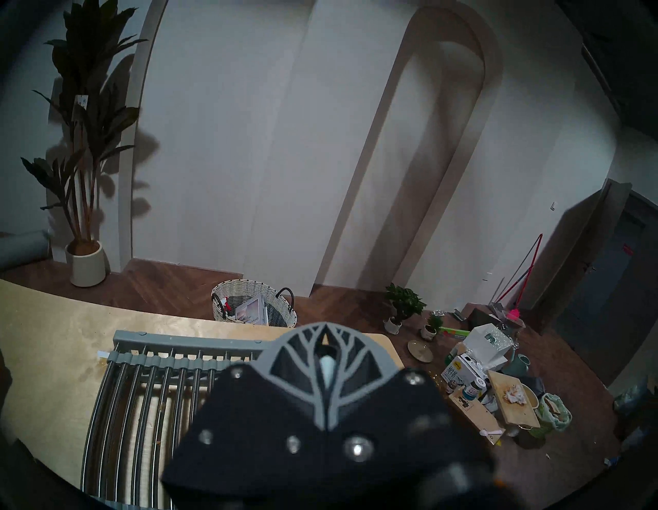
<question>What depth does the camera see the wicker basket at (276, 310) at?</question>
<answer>1.251 metres</answer>
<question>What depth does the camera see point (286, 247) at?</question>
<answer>1.627 metres</answer>
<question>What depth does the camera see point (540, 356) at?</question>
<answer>2.191 metres</answer>
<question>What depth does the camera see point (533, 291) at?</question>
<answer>3.010 metres</answer>
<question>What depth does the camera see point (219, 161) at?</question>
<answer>1.458 metres</answer>
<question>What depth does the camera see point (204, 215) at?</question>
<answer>1.589 metres</answer>
